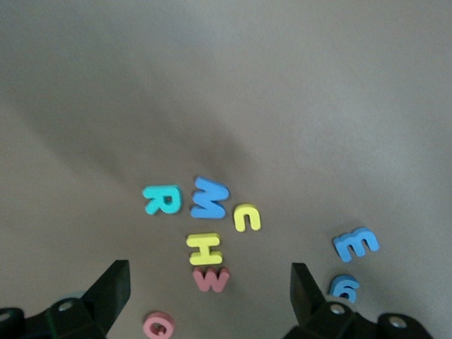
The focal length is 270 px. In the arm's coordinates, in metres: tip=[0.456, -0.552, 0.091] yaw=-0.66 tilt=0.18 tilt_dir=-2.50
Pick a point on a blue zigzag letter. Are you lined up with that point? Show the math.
Blue zigzag letter: at (215, 191)
Where the gripper would land: (221, 213)
Error right in the image ≈ -0.005 m
Error up in the image ≈ 0.023 m
Image right, in the arm's axes = (cos(yaw), sin(yaw)) = (cos(-0.66), sin(-0.66)) = (0.790, -0.613)
Image up, in the arm's axes = (-sin(yaw), cos(yaw)) = (0.613, 0.790)
Move = error right × image right + error up × image up = -0.005 × (0.790, -0.613) + 0.023 × (0.613, 0.790) = (0.010, 0.021) m
Goal = tip + move = (0.456, -0.552) + (0.010, 0.021) = (0.466, -0.531) m
Length of the move = √(0.010² + 0.021²) = 0.023 m
Lined up (within 0.02 m)? 0.023 ≥ 0.02, so no
